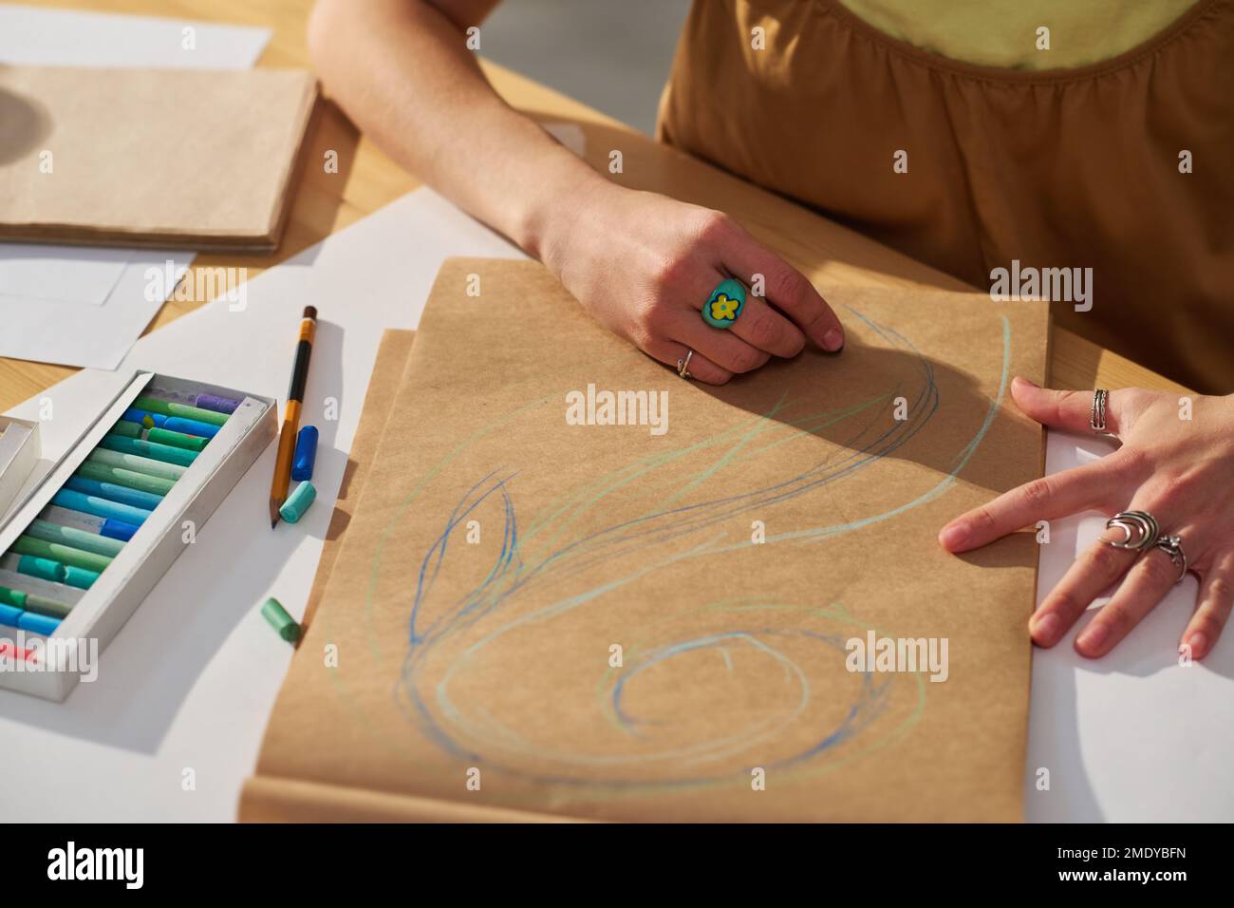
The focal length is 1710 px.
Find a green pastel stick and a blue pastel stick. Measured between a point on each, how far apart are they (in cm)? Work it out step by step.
Green pastel stick: pixel (61, 554), depth ≈ 73.6 cm
Blue pastel stick: pixel (100, 506), depth ≈ 75.7 cm
Offset in the image plane ≈ 2.2 cm
Depth offset = 75.7 − 73.6 = 2.1 cm
Total distance = √(offset in the image plane² + depth offset²) = √(2.2² + 2.1²) = 3.0 cm
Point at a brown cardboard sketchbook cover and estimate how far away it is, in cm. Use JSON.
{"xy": [673, 580], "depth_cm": 74.0}
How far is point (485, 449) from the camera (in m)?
0.797
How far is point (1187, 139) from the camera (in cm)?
89.2
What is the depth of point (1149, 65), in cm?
86.7
